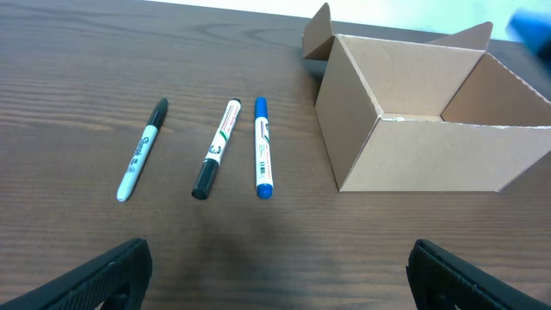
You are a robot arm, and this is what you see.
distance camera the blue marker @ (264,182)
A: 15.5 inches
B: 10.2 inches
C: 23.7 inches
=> B
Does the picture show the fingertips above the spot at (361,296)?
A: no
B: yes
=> B
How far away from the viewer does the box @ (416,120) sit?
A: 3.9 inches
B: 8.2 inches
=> B
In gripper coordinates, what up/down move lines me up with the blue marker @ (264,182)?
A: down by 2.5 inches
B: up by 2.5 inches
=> A
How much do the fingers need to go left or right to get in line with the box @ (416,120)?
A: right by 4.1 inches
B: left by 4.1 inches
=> A
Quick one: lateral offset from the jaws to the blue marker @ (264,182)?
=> left by 0.4 inches
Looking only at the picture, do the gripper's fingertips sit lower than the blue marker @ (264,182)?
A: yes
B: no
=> A
